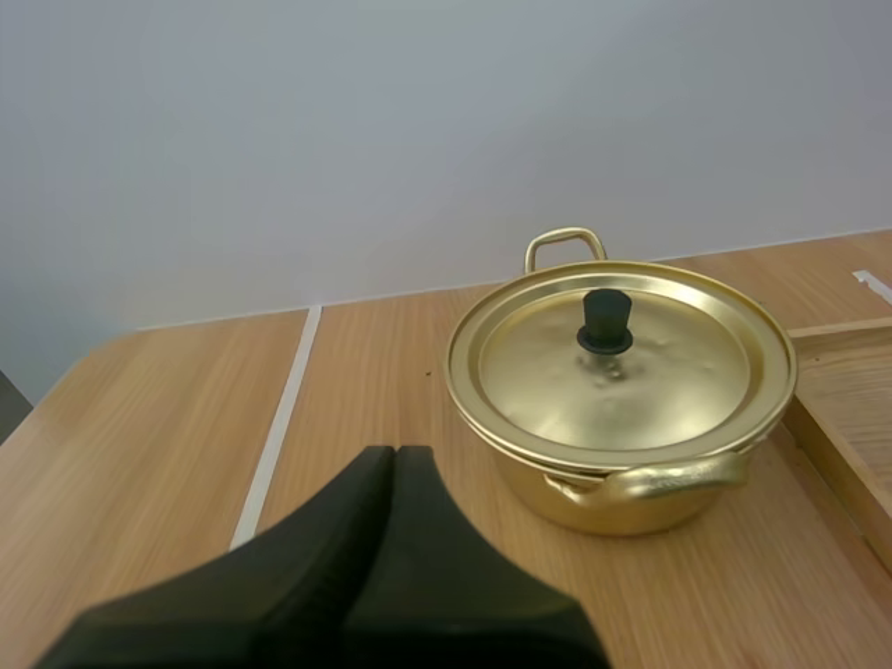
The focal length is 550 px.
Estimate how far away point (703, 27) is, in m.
0.375
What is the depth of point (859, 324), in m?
0.337
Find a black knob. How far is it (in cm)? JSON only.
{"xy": [606, 317], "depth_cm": 26.0}
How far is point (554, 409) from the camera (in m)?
0.251
